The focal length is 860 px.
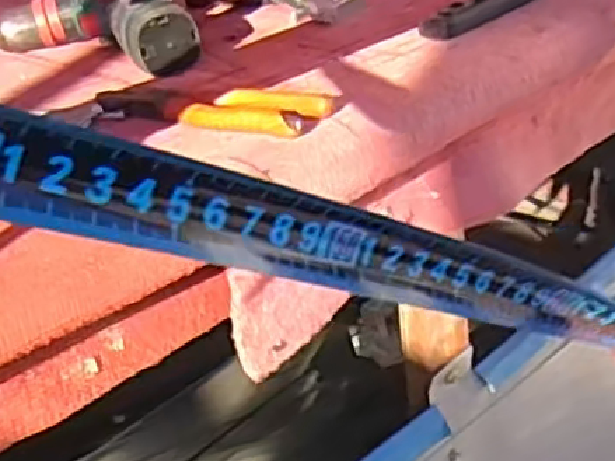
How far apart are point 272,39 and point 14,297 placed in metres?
0.376

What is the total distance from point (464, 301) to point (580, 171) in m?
1.534

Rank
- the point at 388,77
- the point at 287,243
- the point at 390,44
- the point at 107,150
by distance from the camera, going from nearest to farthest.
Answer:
the point at 107,150 → the point at 287,243 → the point at 388,77 → the point at 390,44

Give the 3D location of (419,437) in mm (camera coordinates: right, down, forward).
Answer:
(87, 161, 679)

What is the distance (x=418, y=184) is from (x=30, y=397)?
0.967 ft

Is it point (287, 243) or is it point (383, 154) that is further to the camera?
point (383, 154)

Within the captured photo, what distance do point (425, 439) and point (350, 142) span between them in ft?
0.960

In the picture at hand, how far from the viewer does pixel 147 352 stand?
47.1 cm

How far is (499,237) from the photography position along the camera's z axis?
1425 millimetres

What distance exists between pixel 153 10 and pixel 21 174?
0.495 metres

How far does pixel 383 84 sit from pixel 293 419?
0.530 metres

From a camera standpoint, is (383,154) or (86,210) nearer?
(86,210)

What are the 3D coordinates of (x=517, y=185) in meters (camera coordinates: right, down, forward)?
(0.165, -0.035, 0.686)

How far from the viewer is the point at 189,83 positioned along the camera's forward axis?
2.029ft

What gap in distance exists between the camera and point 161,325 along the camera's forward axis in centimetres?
47.4

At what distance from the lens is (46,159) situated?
0.567 ft

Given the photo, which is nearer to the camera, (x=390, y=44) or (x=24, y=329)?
(x=24, y=329)

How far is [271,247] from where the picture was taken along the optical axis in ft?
0.701

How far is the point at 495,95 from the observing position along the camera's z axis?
572 mm

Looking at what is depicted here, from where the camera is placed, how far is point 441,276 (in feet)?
0.824

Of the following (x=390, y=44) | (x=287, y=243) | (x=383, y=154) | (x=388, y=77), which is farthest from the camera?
(x=390, y=44)

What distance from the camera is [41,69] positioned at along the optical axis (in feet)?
2.362

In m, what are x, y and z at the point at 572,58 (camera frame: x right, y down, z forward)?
(0.189, -0.123, 0.624)
